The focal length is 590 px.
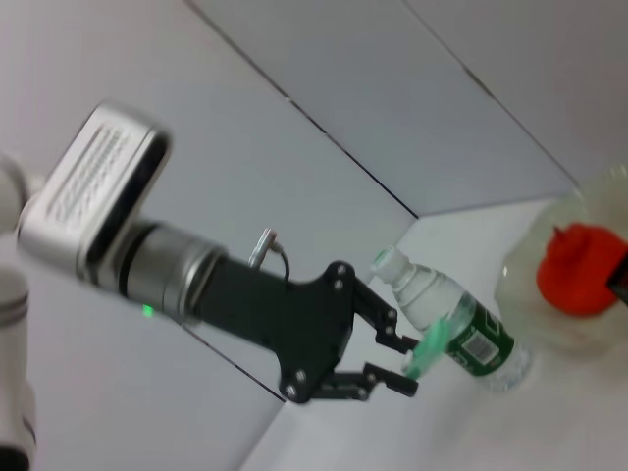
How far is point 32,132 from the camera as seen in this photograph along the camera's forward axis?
2.943 ft

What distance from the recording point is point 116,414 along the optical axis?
0.920 metres

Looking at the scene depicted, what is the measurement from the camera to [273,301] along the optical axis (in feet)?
1.264

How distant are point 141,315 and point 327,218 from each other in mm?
346

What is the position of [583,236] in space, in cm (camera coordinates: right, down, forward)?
(23.5, 0.0, 53.7)

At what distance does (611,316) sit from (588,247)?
67 mm

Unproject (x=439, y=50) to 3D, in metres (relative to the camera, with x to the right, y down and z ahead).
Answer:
(0.132, -0.208, 0.668)

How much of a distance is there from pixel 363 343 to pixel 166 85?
51.4cm

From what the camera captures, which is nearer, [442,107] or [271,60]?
[442,107]

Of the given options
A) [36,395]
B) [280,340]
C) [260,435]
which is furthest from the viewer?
[260,435]

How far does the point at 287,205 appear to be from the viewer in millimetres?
1016

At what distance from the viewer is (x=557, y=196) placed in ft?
2.470

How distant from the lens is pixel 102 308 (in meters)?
0.920

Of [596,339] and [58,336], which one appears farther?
[58,336]

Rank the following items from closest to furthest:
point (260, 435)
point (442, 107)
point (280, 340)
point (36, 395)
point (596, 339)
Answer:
point (280, 340), point (596, 339), point (442, 107), point (36, 395), point (260, 435)

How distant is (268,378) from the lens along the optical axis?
100.3 cm

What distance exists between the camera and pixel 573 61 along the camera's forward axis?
1.823 feet

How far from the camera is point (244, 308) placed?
1.262ft

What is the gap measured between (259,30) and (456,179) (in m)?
0.368

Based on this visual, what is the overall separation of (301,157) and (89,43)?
0.374 m

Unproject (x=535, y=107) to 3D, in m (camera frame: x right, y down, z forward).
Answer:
(0.230, -0.139, 0.643)

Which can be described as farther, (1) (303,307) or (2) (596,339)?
(2) (596,339)

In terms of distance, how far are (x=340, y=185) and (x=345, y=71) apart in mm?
259
